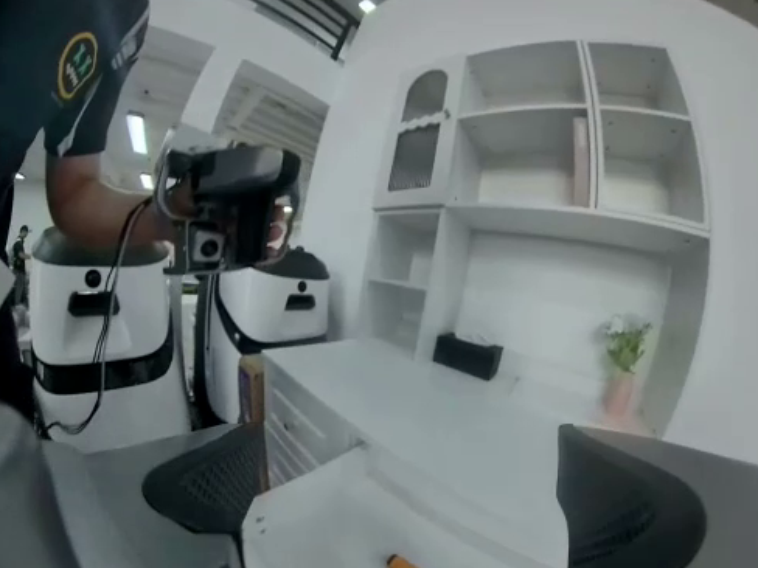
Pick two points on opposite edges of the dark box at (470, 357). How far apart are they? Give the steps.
Physical size ~ 20.5 cm
Endpoints: (435, 347), (498, 365)
Size in the image = sqrt((498 - 435)**2 + (365 - 347)**2) = 66 px
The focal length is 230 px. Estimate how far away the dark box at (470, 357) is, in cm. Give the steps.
Depth = focal length * physical size / size in the image = 230 * 20.5 / 66 = 71.4 cm
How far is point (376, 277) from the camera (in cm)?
88.3
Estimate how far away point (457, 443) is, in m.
0.371
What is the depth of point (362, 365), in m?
0.649
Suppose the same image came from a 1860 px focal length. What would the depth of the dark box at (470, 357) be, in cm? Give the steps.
Depth = focal length * physical size / size in the image = 1860 * 20.5 / 66 = 577.7 cm
